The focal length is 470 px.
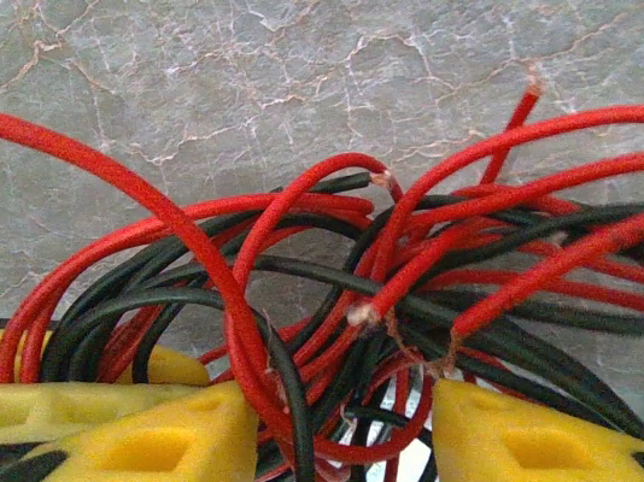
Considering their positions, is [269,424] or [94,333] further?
[94,333]

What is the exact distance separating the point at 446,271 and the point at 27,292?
0.555 ft

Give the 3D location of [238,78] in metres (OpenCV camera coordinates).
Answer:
(-0.028, -0.054, 0.157)

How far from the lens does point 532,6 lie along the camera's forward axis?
0.401 feet

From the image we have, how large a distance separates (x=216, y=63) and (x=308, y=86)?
3.6cm

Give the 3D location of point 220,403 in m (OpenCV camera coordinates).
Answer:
(-0.017, 0.027, 0.081)

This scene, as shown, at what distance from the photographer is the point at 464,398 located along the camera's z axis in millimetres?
80

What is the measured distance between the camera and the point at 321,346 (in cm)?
11.5

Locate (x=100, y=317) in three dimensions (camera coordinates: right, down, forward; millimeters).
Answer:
(-48, 17, 106)

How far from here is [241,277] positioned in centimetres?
9.6

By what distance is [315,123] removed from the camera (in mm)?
147

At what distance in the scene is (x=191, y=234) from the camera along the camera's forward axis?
7.7 cm

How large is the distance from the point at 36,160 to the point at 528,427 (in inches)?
7.80

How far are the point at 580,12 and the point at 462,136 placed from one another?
0.044 m

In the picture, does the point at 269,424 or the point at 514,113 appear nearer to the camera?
the point at 269,424

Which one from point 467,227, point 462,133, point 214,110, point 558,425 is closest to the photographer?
point 558,425

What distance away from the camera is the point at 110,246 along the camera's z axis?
100mm

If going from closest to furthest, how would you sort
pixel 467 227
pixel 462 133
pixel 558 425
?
pixel 558 425 → pixel 467 227 → pixel 462 133

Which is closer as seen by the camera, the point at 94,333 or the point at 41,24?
the point at 94,333

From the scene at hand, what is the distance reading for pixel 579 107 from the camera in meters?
0.119

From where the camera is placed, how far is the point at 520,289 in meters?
0.091

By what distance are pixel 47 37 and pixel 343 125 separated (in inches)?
5.16

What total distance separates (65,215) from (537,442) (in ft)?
0.590
